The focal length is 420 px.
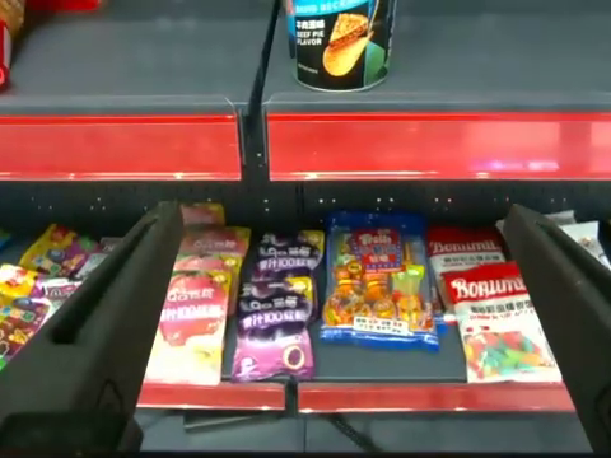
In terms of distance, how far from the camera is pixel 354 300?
1.907ft

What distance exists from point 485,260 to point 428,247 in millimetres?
91

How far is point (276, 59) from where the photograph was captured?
0.294 meters

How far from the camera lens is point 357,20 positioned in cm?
23.0

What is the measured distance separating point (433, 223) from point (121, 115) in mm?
574

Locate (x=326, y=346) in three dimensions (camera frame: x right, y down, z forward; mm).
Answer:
(30, 162, 564)

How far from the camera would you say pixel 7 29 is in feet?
1.044

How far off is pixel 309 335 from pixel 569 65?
1.421 feet

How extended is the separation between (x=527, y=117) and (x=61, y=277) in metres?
0.684

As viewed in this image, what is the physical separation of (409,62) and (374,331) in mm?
370

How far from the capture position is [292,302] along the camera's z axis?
60.6cm

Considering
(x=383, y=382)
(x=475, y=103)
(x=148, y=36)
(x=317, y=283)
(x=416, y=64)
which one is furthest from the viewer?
(x=317, y=283)

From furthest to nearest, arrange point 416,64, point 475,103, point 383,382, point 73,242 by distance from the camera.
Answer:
point 73,242, point 383,382, point 416,64, point 475,103

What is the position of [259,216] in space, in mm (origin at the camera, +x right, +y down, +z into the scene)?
(-78, -19, 715)

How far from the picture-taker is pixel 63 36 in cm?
34.1

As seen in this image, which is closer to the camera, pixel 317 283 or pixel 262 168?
pixel 262 168

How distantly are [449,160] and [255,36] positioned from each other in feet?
0.594

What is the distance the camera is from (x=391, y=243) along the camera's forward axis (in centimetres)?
64.6

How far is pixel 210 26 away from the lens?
341mm

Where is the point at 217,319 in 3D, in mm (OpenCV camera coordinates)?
(-121, 127, 576)

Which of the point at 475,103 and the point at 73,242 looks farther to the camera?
the point at 73,242

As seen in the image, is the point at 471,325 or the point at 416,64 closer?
the point at 416,64

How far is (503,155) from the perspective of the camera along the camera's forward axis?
24.8 centimetres
